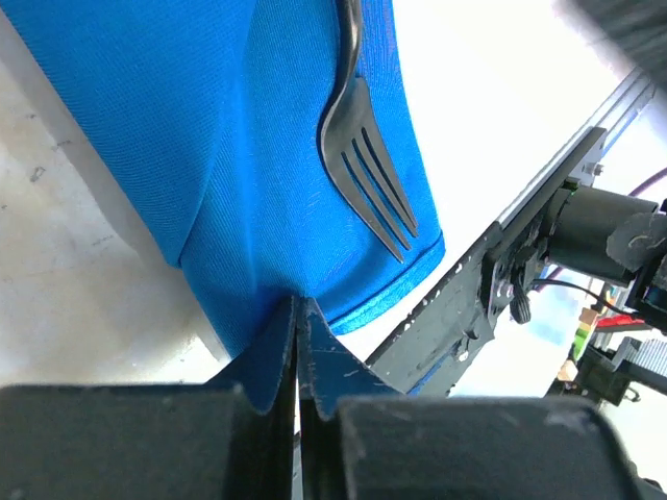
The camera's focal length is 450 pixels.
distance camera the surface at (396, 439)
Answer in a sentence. I'd say 32 millimeters.
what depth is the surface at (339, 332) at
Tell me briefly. 164 millimeters or so.
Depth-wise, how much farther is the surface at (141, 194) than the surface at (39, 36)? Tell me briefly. 21 millimeters.
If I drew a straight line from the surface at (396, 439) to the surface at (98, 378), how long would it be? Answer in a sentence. The distance is about 100 millimeters.
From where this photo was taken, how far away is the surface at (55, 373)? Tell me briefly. Estimated at 98 millimeters.
